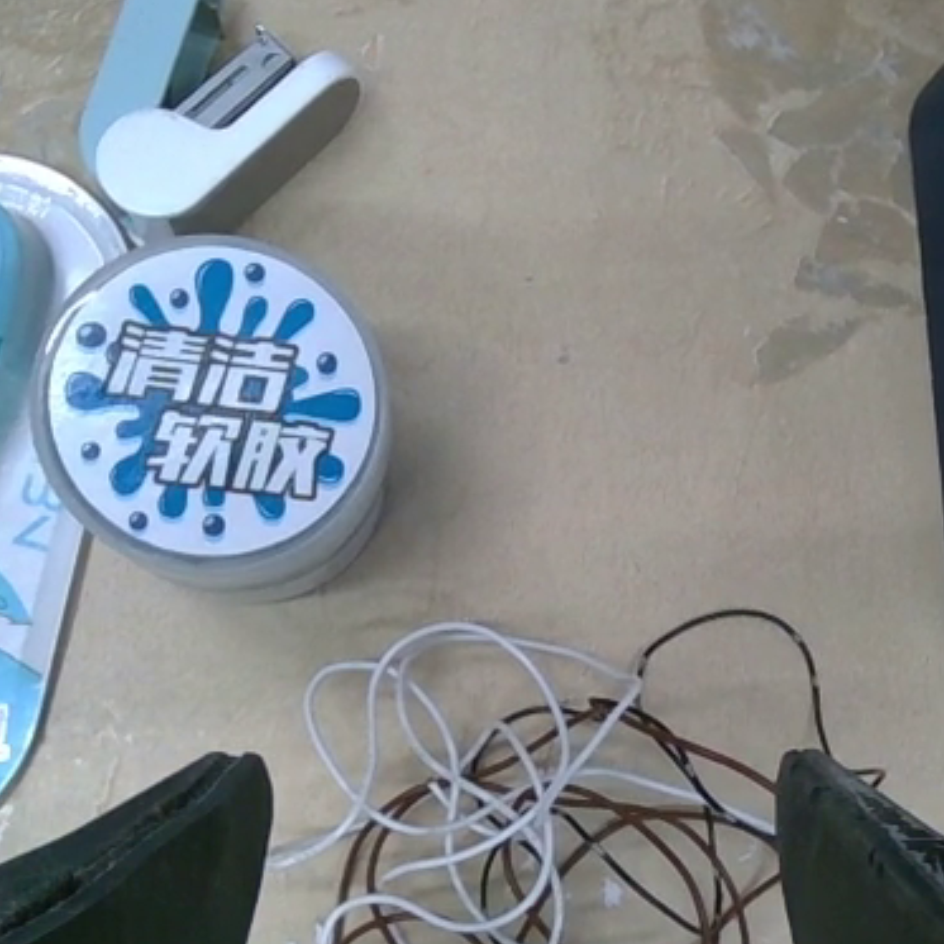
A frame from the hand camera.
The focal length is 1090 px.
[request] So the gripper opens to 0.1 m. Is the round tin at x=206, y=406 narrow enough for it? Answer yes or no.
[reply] Yes.
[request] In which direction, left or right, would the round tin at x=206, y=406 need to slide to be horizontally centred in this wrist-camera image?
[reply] right
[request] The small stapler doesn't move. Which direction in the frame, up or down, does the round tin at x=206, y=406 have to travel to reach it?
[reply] up
